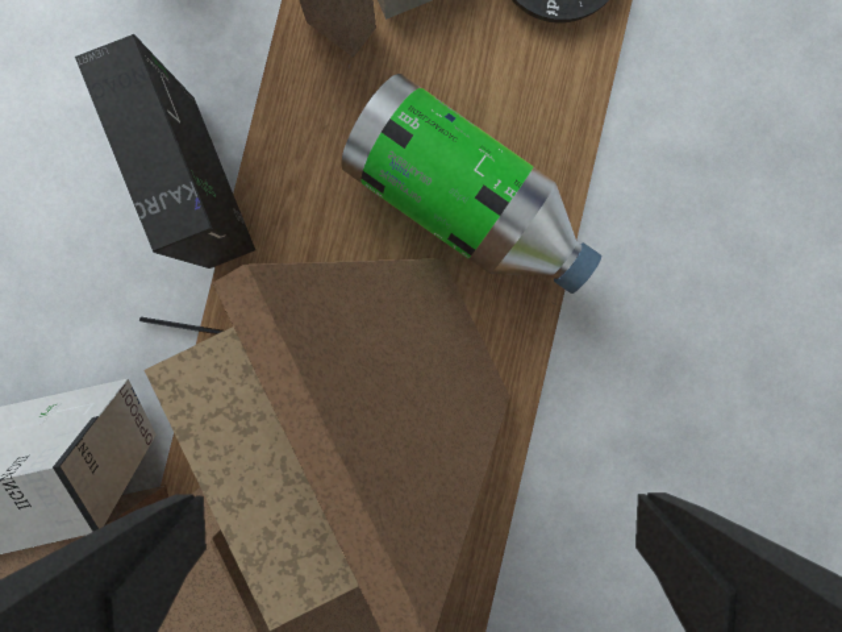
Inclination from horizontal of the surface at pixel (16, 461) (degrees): 64
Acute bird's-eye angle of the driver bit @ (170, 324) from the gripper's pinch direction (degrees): 10
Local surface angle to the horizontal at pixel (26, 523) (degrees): 26
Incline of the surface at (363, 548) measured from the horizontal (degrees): 17
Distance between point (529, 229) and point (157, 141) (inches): 8.2
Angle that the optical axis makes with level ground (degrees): 88
